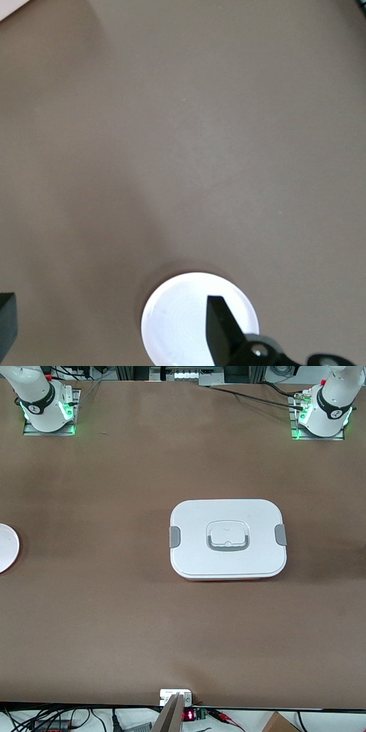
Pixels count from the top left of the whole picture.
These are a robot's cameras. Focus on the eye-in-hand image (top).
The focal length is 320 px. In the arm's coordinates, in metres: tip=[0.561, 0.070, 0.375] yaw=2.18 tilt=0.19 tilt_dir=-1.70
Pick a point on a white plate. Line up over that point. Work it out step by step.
White plate: pixel (188, 326)
Spot straight below the gripper: (160, 222)
Gap right in the image ≈ 0.045 m
Gap up in the image ≈ -0.171 m
Image right, in the arm's axes = (cos(yaw), sin(yaw)) = (cos(2.18), sin(2.18)) = (-0.572, 0.820)
Image up, in the arm's axes = (-sin(yaw), cos(yaw)) = (-0.820, -0.572)
Move = gap right * image right + gap up * image up = 0.045 * (-0.572, 0.820) + (-0.171) * (-0.820, -0.572) = (0.114, 0.135) m
Target = tip + move = (0.561, 0.070) + (0.114, 0.135) = (0.675, 0.205) m
Length of the move = sqrt(0.114^2 + 0.135^2) = 0.177 m
Lined up before moving (within 0.02 m)? 0.177 >= 0.02, so no
